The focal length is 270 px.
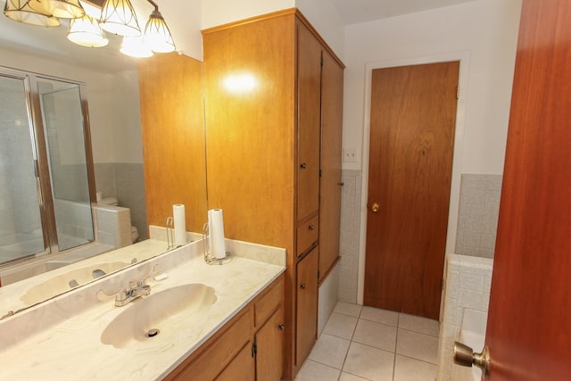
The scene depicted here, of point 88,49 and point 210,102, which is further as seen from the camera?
point 210,102

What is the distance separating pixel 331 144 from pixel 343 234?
0.90 m

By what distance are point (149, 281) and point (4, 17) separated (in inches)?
45.8

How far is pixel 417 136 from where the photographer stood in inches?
86.5

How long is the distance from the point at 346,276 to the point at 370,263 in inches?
10.5

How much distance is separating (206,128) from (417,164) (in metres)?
1.67

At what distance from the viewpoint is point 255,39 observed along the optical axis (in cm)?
150

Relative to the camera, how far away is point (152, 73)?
146cm

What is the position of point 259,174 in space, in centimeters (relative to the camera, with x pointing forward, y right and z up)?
(159, -15, 9)

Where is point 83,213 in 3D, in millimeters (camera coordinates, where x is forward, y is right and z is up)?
(1148, -858, -98)

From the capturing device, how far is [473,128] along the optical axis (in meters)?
2.05

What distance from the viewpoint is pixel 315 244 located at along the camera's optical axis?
6.30 ft

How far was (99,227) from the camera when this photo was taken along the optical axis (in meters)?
1.21

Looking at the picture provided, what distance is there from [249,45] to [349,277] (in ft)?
6.93

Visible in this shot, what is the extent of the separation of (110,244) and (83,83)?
0.71 m

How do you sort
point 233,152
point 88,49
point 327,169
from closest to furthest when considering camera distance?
1. point 88,49
2. point 233,152
3. point 327,169

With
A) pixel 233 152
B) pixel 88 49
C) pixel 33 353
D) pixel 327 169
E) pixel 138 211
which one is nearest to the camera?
pixel 33 353

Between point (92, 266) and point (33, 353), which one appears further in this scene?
point (92, 266)

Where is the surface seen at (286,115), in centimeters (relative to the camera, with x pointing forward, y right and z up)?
(148, 1, 41)

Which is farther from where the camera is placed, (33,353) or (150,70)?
(150,70)

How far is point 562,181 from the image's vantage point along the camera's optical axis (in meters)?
0.34

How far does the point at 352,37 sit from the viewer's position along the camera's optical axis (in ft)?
7.64

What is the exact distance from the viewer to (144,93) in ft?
4.70
